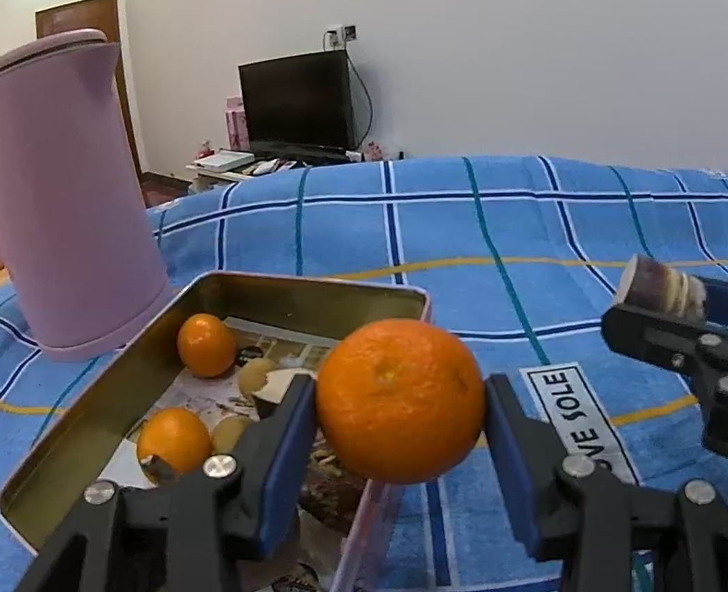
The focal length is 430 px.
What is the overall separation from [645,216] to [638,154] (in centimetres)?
101.3

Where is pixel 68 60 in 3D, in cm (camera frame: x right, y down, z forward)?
(-19.6, -14.6, 19.2)

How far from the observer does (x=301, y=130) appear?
6.073 feet

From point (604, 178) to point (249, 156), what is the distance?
204.4 centimetres

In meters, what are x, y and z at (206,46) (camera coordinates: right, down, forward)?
(-1.076, -1.610, 2.302)

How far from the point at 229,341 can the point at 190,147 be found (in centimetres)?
321.4

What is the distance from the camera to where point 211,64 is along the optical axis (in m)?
2.348

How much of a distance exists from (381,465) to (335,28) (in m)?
1.926

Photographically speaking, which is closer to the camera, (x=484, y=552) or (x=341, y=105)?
(x=484, y=552)

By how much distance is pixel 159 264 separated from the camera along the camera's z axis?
32.8 cm

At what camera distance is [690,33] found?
77.0 centimetres

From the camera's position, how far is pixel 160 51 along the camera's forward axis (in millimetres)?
2746

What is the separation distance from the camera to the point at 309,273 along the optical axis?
0.337 m

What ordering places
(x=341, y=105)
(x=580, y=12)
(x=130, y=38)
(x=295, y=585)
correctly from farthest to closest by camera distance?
(x=130, y=38) > (x=341, y=105) > (x=580, y=12) > (x=295, y=585)

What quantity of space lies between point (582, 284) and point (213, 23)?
2.788 metres

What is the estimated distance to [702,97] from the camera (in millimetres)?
840

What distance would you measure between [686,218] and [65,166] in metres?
0.528

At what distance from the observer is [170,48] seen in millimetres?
2632

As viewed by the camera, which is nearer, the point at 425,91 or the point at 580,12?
the point at 580,12

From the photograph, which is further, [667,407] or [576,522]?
[667,407]

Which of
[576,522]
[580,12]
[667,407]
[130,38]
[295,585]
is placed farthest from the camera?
[130,38]

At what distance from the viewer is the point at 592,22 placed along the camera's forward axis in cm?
96.5

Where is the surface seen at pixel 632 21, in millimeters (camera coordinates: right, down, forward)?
(787, -822, 876)
